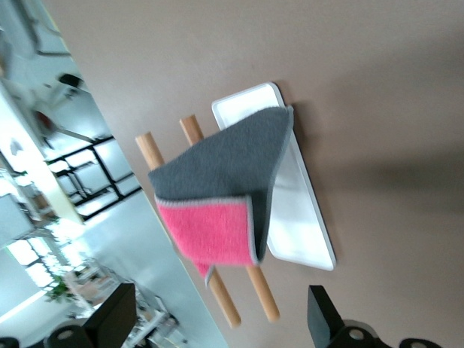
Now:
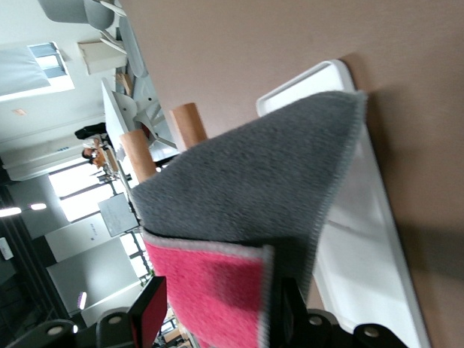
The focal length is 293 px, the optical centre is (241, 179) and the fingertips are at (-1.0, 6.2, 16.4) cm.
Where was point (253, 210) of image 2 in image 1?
[236, 176]
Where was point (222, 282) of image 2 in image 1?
[223, 220]
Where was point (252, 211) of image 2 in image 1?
[236, 177]
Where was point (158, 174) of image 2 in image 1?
[175, 161]
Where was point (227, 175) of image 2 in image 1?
[222, 158]
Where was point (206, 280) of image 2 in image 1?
[210, 221]
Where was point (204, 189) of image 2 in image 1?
[209, 167]
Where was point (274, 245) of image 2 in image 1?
[251, 194]
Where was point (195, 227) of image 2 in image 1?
[201, 191]
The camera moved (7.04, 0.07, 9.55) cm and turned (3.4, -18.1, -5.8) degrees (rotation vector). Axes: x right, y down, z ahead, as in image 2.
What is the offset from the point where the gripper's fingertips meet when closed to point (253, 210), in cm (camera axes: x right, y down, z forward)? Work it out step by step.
In image 1: (236, 176)
Lens distortion: small
Without the rotation = (236, 176) rotated by (-3.4, 18.1, 5.8) degrees = (331, 198)
Shift in x = 331 - 253 = 78 px
Pixels from centre = 331 - 241 = 90 px
Depth = (focal length * move right - pixels from centre * move ahead) / shift = (293 * 7.04 - 90 * 9.55) / 78 = (2062.72 - 859.5) / 78 = 1203.22 / 78 = 15.4 cm
Right of the camera = (x - centre x) * depth / focal length = (253 - 241) * 15.4 / 293 = 0.6 cm
Down from the camera = (y - centre y) * depth / focal length = (210 - 179) * 15.4 / 293 = 1.6 cm
From the fingertips = (right, down, depth) - fingertips = (0.6, 1.6, 15.4) - (-1.0, 6.2, 16.4) = (1.6, -4.6, -1.0) cm
If I closed now, would that point be between the fingertips? no
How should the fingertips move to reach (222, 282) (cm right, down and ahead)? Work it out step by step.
In image 1: (223, 220)
Lens distortion: small
Without the rotation = (223, 220) rotated by (-3.4, 18.1, 5.8) degrees = (312, 242)
Shift in x = 312 - 222 = 90 px
Pixels from centre = 312 - 241 = 71 px
Depth = (focal length * move right - pixels from centre * move ahead) / shift = (293 * 7.04 - 71 * 9.55) / 90 = (2062.72 - 678.05) / 90 = 1384.67 / 90 = 15.4 cm
Right of the camera = (x - centre x) * depth / focal length = (222 - 241) * 15.4 / 293 = -1.0 cm
Down from the camera = (y - centre y) * depth / focal length = (282 - 179) * 15.4 / 293 = 5.4 cm
From the fingertips = (right, down, depth) - fingertips = (-1.0, 5.4, 15.4) - (-1.0, 6.2, 16.4) = (0.0, -0.8, -1.0) cm
If I closed now, would that point be between the fingertips? yes
